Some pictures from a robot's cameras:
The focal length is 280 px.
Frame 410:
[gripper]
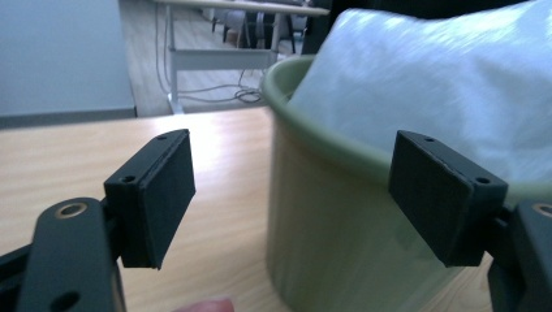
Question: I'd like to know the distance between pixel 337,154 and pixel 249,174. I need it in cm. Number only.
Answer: 30.2

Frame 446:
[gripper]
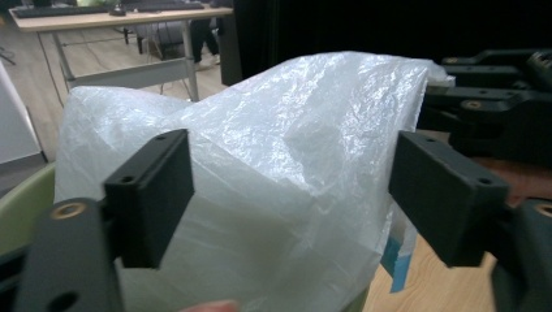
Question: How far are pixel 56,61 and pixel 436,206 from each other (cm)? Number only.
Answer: 397.1

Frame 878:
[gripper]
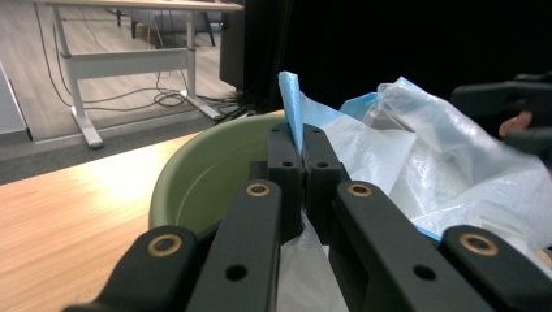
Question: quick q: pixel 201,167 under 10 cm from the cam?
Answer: no

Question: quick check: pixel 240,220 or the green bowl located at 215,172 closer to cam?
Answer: pixel 240,220

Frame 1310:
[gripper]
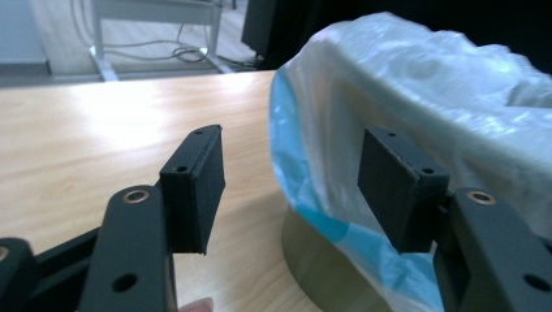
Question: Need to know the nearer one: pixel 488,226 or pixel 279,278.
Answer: pixel 488,226

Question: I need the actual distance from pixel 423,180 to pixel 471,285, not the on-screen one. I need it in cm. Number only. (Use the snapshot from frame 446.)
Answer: 34.2

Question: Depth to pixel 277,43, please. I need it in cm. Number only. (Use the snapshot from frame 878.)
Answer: 159.7

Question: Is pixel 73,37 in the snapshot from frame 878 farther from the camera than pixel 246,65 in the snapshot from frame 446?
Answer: yes

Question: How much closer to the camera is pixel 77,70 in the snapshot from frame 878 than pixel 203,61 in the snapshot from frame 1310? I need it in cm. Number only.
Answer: 50.1

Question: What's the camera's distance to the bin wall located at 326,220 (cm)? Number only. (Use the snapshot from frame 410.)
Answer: 17.5

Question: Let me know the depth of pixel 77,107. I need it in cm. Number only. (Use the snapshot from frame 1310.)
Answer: 36.5

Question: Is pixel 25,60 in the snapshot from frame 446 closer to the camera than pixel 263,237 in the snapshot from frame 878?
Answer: no

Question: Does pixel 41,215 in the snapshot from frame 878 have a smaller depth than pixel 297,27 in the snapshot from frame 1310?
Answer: yes

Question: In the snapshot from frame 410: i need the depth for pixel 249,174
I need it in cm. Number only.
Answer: 43.1

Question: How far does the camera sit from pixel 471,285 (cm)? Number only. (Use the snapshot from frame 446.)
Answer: 33.8

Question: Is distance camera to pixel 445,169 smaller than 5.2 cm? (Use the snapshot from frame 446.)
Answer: no

